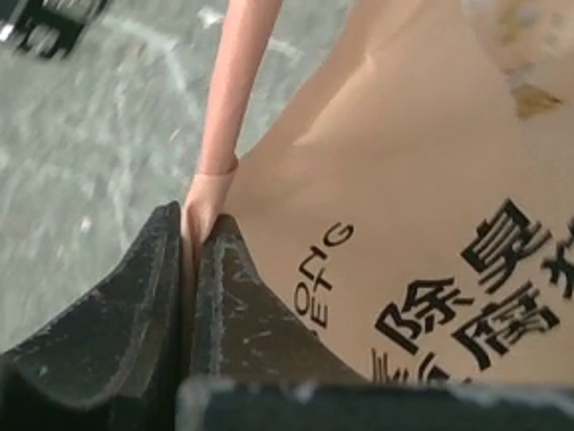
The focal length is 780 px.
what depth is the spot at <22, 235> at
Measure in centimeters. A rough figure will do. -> Roughly 61 cm
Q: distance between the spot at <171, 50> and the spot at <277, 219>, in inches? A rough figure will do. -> Roughly 17 in
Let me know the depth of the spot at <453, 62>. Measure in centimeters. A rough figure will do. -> Roughly 16 cm
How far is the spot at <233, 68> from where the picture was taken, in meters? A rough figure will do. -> Roughly 0.12 m
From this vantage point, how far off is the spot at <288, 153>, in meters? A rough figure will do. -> Roughly 0.15 m
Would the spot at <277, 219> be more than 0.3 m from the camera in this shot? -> No
